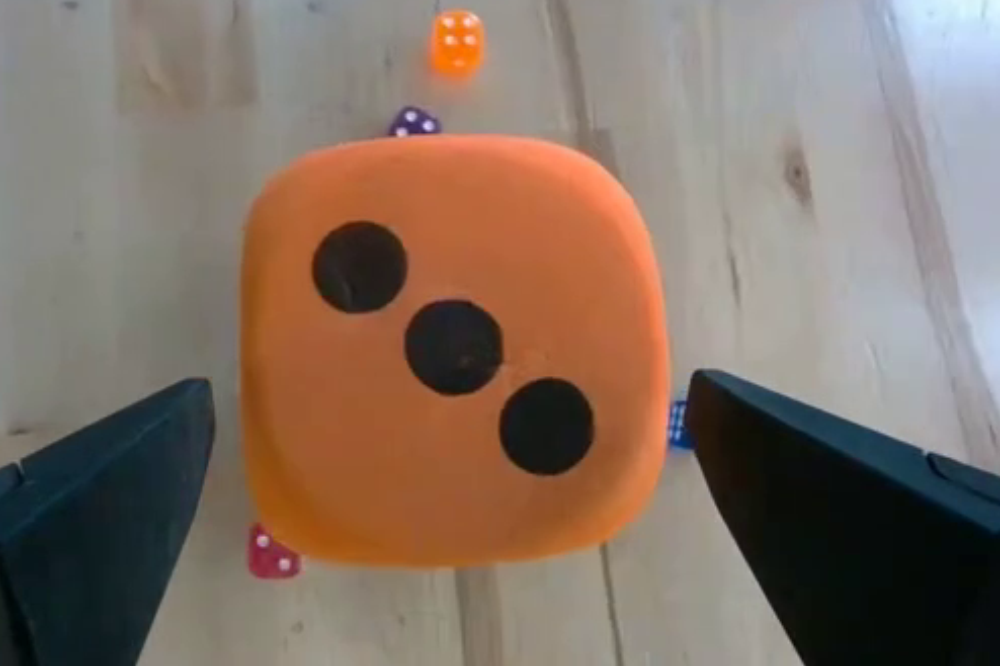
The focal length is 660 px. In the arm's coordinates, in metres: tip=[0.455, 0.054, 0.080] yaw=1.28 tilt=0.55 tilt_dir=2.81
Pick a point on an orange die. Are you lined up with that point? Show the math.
Orange die: at (452, 351)
Going straight down, the gripper lands at: (464, 411)
Offset right in the image ≈ -0.002 m
Offset up in the image ≈ 0.011 m
Image right, in the arm's axes = (cos(yaw), sin(yaw)) = (cos(1.28), sin(1.28)) = (0.287, 0.958)
Image up, in the arm's axes = (-sin(yaw), cos(yaw)) = (-0.958, 0.287)
Move = offset right × image right + offset up × image up = -0.002 × (0.287, 0.958) + 0.011 × (-0.958, 0.287) = (-0.011, 0.001) m
Goal = tip + move = (0.455, 0.054) + (-0.011, 0.001) = (0.444, 0.055) m
Distance to move = √((-0.011)² + 0.001²) = 0.011 m
Lined up (within 0.02 m)? 0.011 < 0.02, so yes
